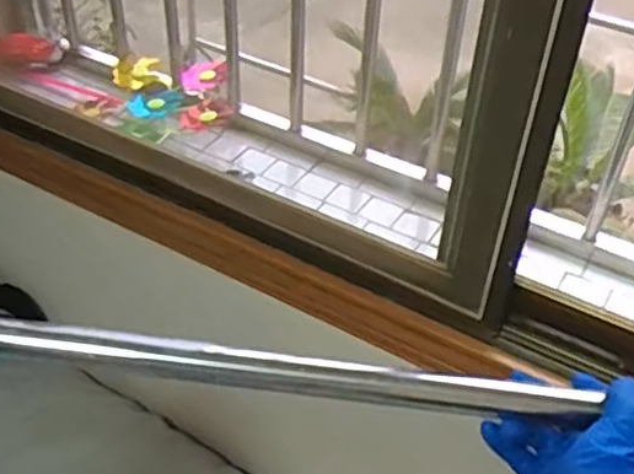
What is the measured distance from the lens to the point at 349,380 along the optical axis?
47.5 cm

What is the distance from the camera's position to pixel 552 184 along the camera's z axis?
2.322 metres

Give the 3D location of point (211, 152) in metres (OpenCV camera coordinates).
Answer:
(-0.176, -0.142, 1.277)

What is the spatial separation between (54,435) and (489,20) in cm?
111.0

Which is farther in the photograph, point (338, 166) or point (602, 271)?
point (338, 166)

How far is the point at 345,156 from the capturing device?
1.249 meters

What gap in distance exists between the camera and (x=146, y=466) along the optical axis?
4.550ft

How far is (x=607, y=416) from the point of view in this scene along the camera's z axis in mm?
450

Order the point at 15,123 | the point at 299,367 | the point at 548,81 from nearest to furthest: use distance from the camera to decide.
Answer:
the point at 299,367 → the point at 548,81 → the point at 15,123

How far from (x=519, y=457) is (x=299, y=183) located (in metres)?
0.818

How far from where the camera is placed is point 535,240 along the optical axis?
3.628 ft

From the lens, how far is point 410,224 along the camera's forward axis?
119.2cm

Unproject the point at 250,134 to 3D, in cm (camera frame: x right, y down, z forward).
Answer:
(-11.2, -17.3, 127.8)

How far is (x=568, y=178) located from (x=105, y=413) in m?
1.536

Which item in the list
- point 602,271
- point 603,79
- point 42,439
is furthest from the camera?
point 603,79

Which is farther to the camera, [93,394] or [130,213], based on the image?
[93,394]

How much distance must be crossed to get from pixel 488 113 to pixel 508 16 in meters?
0.110

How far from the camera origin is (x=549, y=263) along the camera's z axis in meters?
1.079

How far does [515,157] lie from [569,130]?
1.546 meters

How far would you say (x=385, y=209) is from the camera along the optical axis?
118.9 cm

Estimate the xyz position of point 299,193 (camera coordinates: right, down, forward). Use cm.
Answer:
(-2.8, -7.0, 122.1)

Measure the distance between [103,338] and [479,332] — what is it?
2.039ft

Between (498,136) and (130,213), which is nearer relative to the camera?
(498,136)
